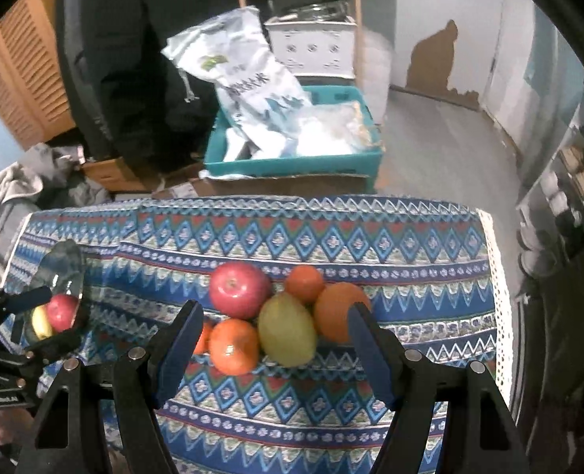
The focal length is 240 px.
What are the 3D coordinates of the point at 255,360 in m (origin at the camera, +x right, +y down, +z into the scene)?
(-0.036, 0.128, 0.228)

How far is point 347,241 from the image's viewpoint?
0.322 metres

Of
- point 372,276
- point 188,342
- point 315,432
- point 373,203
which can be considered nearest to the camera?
point 188,342

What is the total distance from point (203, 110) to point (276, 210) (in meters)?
0.372

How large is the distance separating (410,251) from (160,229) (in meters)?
0.371

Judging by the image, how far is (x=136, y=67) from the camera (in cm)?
36.0

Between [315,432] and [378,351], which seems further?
[315,432]

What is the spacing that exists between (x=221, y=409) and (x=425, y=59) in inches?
67.09

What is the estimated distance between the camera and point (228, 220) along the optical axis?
34.1cm

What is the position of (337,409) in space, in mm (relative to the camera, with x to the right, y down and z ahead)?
(56, 194, 223)

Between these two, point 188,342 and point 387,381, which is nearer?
point 387,381

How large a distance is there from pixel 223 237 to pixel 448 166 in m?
1.018

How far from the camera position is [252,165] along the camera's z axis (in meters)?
0.446

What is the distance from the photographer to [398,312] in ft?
0.908

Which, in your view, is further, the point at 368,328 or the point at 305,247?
the point at 305,247

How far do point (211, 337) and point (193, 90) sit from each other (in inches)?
18.72

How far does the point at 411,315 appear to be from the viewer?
271mm

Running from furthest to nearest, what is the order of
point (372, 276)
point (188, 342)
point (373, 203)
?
point (373, 203), point (372, 276), point (188, 342)

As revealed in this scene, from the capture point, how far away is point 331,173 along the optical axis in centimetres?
46.1

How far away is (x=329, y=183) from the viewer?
48.5 centimetres

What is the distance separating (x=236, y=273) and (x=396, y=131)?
108.9cm

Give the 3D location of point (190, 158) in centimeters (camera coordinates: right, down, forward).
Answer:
(-37.4, -29.6, 82.8)

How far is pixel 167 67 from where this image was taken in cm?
42.5
